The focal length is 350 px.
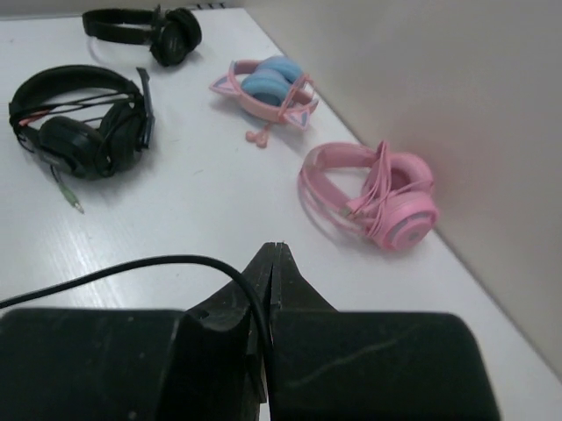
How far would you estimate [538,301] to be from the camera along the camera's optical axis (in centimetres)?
51.0

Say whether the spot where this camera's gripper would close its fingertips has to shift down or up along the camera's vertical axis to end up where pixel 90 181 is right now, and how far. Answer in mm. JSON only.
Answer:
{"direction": "up", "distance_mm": 53}

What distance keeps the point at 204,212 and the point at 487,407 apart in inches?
18.39

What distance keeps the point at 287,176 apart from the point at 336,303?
0.21 metres

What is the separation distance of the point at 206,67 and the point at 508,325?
684 millimetres

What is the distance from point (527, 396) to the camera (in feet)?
1.63

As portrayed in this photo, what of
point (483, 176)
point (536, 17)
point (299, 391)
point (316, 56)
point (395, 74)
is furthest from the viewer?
point (316, 56)

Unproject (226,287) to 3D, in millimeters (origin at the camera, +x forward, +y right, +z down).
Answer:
(94, -17, 22)

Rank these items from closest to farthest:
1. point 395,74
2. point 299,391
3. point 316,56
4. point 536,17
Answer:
point 299,391, point 536,17, point 395,74, point 316,56

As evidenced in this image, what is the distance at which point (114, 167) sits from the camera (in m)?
0.42

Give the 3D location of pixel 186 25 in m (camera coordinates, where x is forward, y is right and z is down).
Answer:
(0.578, -0.173, -0.308)

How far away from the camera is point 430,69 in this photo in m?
0.50

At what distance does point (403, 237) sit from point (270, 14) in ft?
1.78

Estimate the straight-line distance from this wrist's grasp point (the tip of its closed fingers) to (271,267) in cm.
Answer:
3.9

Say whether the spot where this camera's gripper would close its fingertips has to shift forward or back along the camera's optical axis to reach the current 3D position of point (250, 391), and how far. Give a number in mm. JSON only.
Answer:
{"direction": "back", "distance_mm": 80}

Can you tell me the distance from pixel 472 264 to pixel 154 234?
0.50 m

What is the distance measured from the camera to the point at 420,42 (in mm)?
500

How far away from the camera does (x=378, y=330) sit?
0.03m

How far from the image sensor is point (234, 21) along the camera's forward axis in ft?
2.42

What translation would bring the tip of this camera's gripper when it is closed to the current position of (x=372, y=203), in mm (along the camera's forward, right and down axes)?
(328, 122, -25)

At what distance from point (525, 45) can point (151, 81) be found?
53.6cm

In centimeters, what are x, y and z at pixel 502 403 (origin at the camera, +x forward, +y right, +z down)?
(47.6, 29.9, 27.4)

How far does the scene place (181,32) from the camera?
0.58 m

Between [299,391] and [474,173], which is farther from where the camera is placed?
[474,173]

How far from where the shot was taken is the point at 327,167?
0.58m

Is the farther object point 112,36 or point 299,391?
point 112,36

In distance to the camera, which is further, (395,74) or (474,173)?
(395,74)
